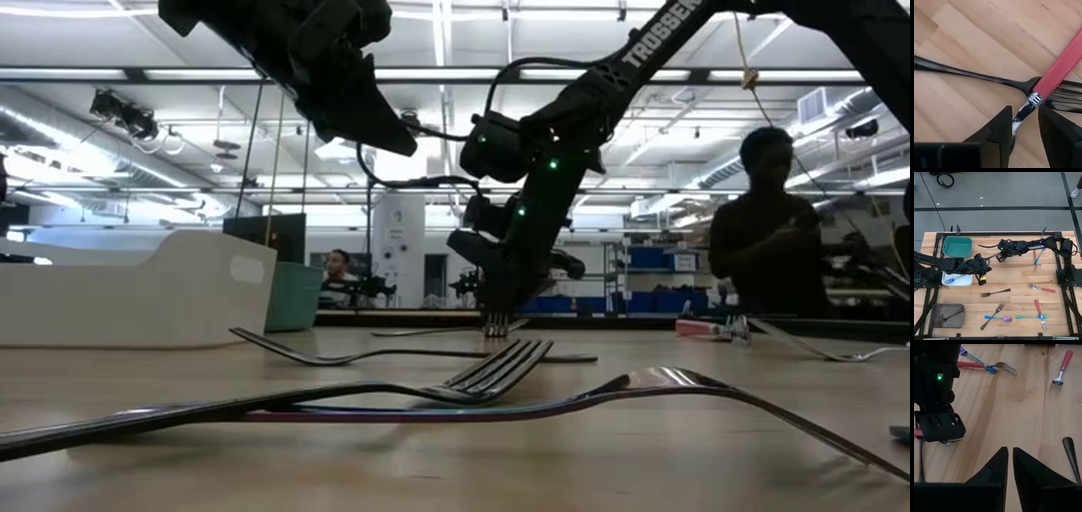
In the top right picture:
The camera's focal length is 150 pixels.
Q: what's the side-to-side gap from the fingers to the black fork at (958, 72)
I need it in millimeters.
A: Left 59 mm
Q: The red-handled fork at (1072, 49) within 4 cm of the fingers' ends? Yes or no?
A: No
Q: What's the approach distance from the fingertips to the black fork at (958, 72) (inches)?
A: 1.3 in
